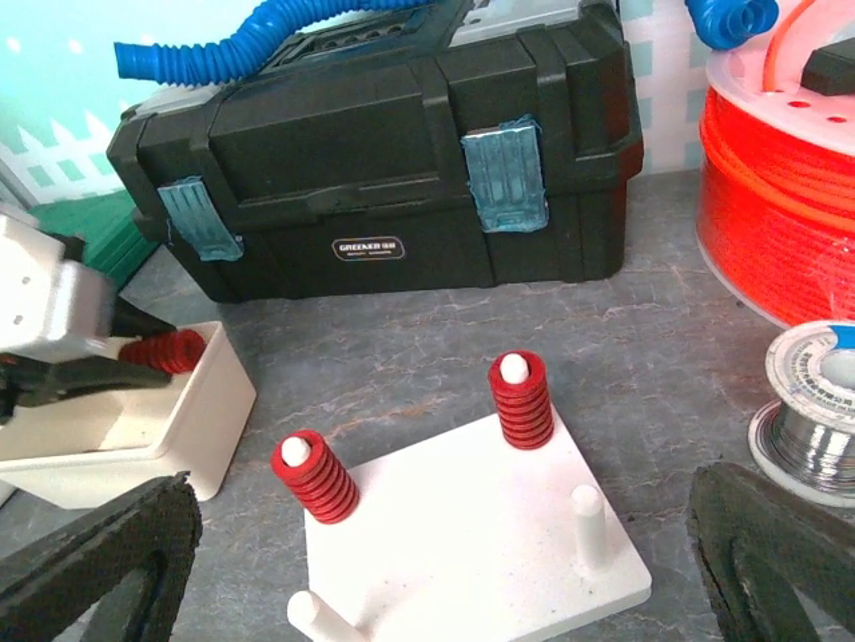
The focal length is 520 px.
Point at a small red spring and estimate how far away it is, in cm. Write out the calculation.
Position in the image: (524, 404)
Edges: (496, 406), (547, 396)
Apparent size = √((547 - 496)² + (406 - 396)²) = 52 px
Real size ≈ 2.7 cm
Depth = focal length · real size / apparent size = 520 · 2.7 / 52 = 27.0 cm
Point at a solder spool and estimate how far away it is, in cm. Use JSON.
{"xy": [799, 434], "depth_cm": 23.9}
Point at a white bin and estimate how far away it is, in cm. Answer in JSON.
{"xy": [58, 435], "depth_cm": 37.1}
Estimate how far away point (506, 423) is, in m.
0.279
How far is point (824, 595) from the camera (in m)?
0.062
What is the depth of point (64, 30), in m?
0.568
